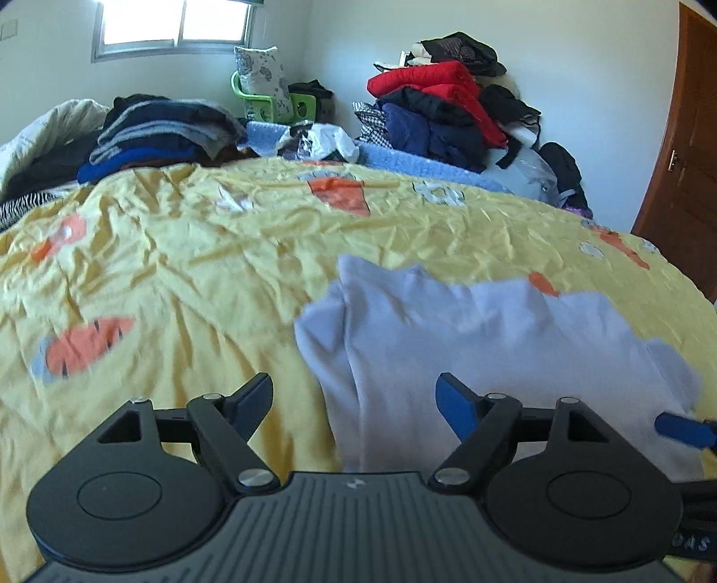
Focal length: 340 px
(1) Between the small pale lilac garment @ (471,340) and the surface at (369,18), which is further from where the shot was taken?
Solution: The surface at (369,18) is farther.
(2) Is the surface at (541,127) or the yellow bedspread @ (179,268) the nearer one?
Solution: the yellow bedspread @ (179,268)
(3) Tell me the distance from the viewpoint to the pillow @ (268,90).
Solution: Looks like 165.2cm.
(4) Tell me if the surface at (210,90) is nearer to the camera than 100cm. Reply YES or NO.
Solution: NO.
(5) The surface at (352,419) is how far from the camera?
Solution: Depth: 16.6cm.
(6) Along the viewing direction, how far away is the surface at (229,60)?
Solution: It's roughly 166.0cm from the lens.
(7) Can you tell how far the surface at (149,243) is from the camera?
Solution: That's 28.8cm.
